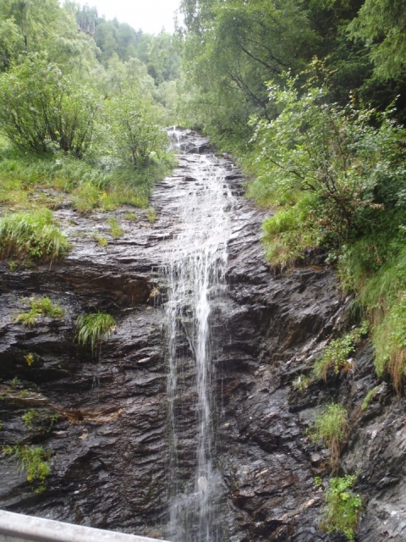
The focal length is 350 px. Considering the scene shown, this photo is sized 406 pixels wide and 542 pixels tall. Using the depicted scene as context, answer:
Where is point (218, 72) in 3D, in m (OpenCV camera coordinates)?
(0.51, -6.40, 11.22)

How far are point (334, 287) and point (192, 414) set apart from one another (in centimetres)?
306

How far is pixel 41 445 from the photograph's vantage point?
515 centimetres

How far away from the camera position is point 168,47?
54.4 ft

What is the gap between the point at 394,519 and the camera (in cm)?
331

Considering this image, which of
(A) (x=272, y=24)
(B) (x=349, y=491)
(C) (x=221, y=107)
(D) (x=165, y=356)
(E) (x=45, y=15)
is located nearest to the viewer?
(B) (x=349, y=491)

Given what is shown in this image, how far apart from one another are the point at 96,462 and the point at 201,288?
3375mm

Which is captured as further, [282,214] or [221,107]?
[221,107]

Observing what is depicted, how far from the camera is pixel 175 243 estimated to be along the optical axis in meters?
7.89

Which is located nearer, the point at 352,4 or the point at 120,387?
the point at 120,387

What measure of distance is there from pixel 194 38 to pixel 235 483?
13897 millimetres

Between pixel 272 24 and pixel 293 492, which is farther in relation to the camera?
pixel 272 24

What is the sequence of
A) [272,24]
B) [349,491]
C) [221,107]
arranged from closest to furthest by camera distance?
[349,491]
[272,24]
[221,107]

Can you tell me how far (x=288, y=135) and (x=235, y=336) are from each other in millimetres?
3473

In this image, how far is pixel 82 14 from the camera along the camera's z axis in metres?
53.4

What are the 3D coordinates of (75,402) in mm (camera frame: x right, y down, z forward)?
(-2056, 2125, 5613)

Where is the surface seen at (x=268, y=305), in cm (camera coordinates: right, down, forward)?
(112, 58, 591)

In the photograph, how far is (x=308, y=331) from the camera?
534cm

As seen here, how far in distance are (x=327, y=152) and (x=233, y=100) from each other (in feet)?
25.3

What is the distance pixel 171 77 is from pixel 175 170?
109ft

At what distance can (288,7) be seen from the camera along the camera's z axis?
31.1ft

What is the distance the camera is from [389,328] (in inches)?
165

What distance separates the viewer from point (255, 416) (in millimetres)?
5320
